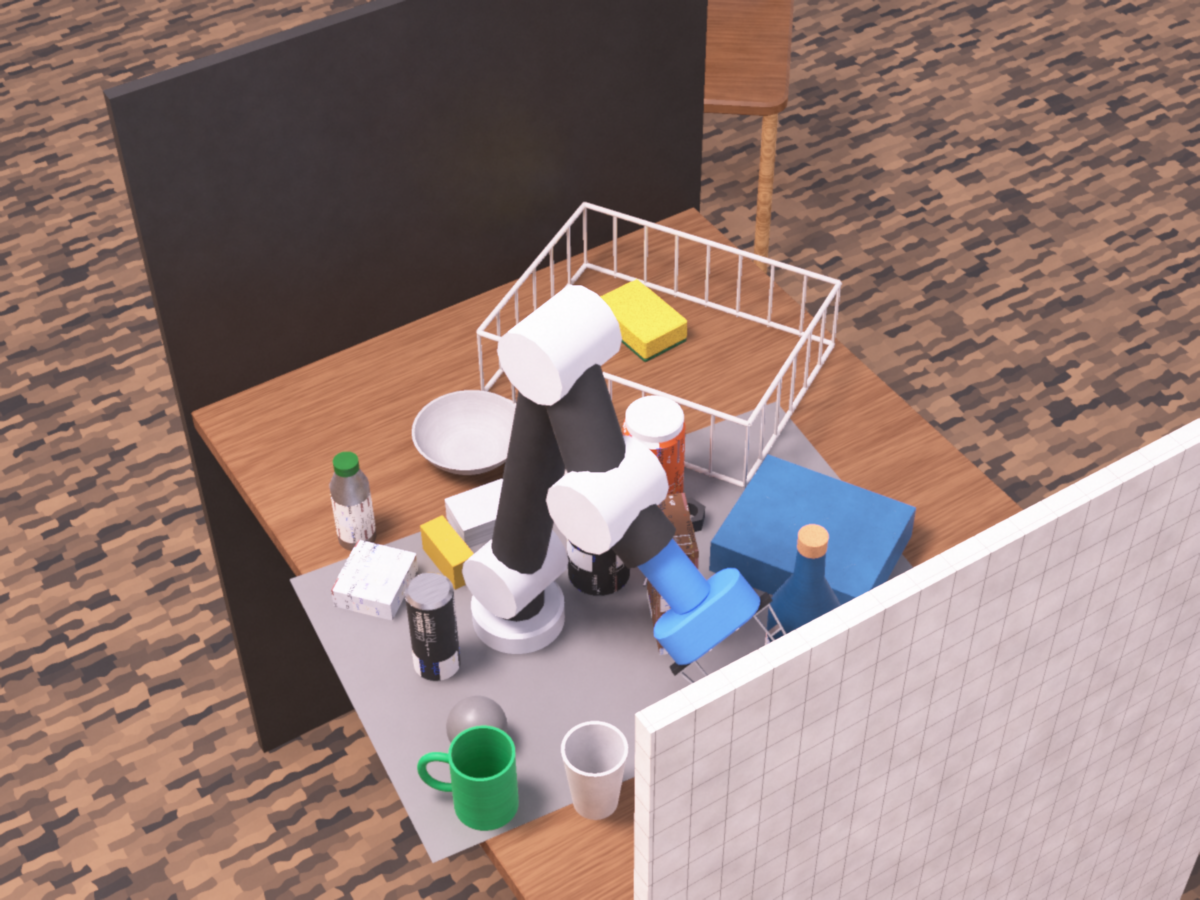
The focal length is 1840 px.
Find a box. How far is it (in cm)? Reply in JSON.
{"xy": [799, 502], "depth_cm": 219.3}
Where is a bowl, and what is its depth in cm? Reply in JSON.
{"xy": [465, 431], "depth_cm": 235.2}
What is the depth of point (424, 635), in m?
2.01
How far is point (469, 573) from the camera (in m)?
2.06
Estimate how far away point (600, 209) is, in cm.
249.7
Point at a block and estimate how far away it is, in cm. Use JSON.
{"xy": [445, 549], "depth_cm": 215.8}
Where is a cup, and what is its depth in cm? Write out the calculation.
Location: (590, 759)
Edges: (588, 722), (609, 815)
Apparent size = √((609 - 588)² + (815 - 722)²) = 95 px
True size ≈ 10.3 cm
Depth = focal length · true size / apparent size = 1840 · 10.3 / 95 = 199.5 cm
